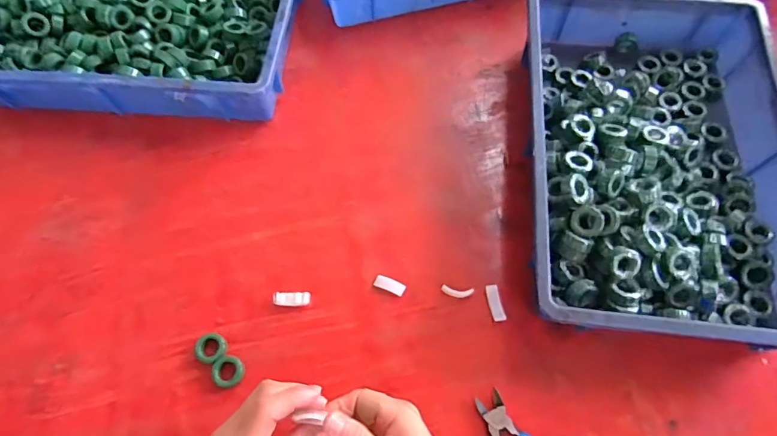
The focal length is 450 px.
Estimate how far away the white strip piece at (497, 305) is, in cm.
49.1
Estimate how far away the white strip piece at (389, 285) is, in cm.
50.3
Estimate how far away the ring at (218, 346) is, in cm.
47.2
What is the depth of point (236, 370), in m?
0.46
